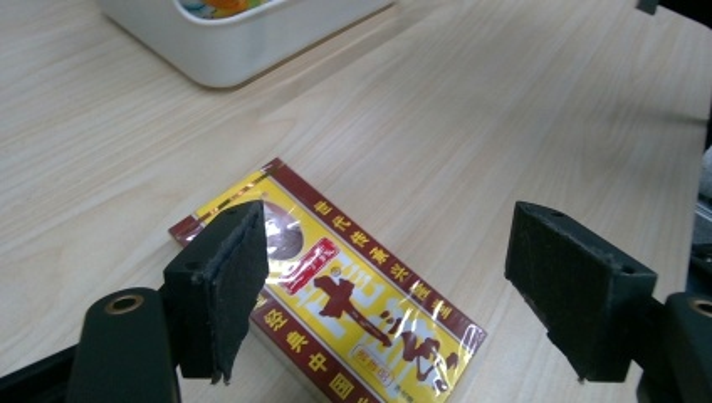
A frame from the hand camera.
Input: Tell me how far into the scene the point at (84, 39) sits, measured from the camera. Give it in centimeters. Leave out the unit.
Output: 23.2
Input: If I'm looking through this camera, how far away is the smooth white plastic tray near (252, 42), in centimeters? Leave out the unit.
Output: 20.7
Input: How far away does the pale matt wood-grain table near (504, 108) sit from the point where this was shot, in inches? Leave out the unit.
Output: 10.5
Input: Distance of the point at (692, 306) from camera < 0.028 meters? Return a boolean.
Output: False
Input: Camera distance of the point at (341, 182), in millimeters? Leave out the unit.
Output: 203
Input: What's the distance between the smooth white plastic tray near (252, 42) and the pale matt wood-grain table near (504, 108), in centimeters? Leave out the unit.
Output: 17.9
